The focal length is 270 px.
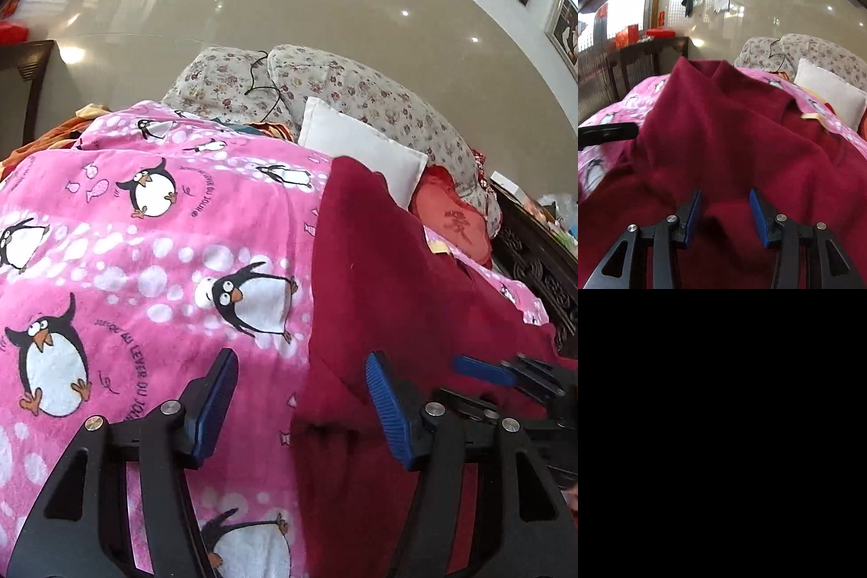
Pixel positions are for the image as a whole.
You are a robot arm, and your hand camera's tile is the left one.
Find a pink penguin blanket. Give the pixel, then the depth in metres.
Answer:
(126,249), 0.142 metres

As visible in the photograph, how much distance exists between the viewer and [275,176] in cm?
21.4

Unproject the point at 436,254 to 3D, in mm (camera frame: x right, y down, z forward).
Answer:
(161, -38, 268)

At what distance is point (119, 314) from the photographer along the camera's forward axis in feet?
0.37

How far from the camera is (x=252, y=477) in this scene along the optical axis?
0.322 ft

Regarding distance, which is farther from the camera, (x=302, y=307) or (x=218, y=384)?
(x=302, y=307)

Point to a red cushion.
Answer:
(456,222)

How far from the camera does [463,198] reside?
878mm

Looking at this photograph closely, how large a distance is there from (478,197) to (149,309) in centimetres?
118.6

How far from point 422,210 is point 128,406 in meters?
0.88

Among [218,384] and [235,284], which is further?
[235,284]

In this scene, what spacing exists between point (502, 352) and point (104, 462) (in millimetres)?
309

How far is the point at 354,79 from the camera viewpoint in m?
0.65

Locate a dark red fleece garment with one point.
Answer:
(375, 284)

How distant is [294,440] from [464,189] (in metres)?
1.10

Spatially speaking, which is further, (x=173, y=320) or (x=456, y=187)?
(x=456, y=187)

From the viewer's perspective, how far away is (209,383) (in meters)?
0.09

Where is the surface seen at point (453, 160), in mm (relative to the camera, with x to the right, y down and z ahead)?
(590, -471, 789)

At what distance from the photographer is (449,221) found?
0.75m

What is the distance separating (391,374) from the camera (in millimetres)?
97
